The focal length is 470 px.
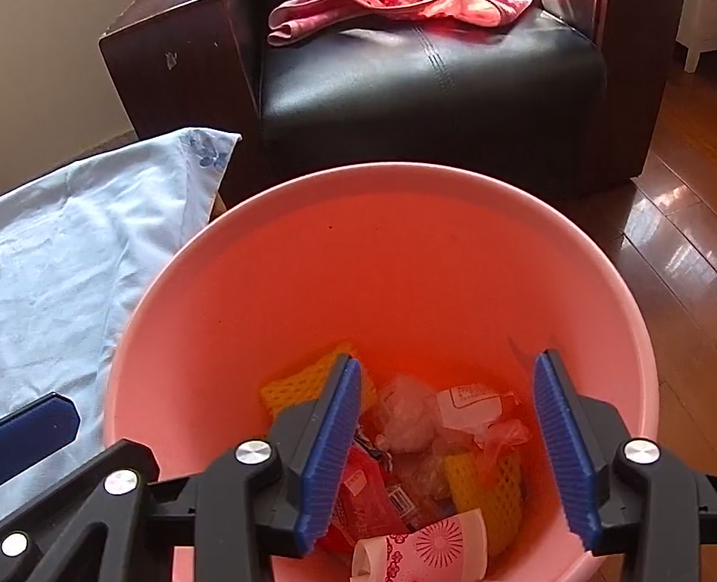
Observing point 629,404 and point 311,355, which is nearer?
point 629,404

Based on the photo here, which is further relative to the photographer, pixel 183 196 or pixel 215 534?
pixel 183 196

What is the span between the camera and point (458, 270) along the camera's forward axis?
25.5 cm

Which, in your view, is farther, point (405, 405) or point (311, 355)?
point (405, 405)

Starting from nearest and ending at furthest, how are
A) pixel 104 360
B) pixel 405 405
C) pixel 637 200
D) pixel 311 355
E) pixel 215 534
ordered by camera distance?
1. pixel 215 534
2. pixel 104 360
3. pixel 311 355
4. pixel 405 405
5. pixel 637 200

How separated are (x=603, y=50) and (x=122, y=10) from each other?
3.836ft

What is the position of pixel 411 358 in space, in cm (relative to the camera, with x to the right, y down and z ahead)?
(3.6, 4.8, 32.5)

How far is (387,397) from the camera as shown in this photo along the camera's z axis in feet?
1.149

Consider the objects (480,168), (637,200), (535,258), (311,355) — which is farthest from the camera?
(637,200)

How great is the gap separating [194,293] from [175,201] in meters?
0.120

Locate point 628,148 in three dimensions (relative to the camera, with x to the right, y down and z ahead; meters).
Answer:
(0.523, -0.276, 0.771)

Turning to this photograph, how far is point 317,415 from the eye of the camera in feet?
0.322

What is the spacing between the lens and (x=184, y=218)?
1.020 feet

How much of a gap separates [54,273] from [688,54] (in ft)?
5.382

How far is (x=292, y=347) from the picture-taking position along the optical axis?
289 millimetres

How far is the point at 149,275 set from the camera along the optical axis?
10.62 inches

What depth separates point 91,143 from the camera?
1.264m

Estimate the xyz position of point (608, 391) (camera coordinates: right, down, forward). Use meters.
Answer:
(0.097, 0.042, 0.163)

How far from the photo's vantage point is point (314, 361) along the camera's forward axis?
30.9 cm

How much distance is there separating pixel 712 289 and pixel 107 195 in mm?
916

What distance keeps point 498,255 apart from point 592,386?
8.3 centimetres

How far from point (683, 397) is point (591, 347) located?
581 millimetres

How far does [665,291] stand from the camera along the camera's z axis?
2.289ft
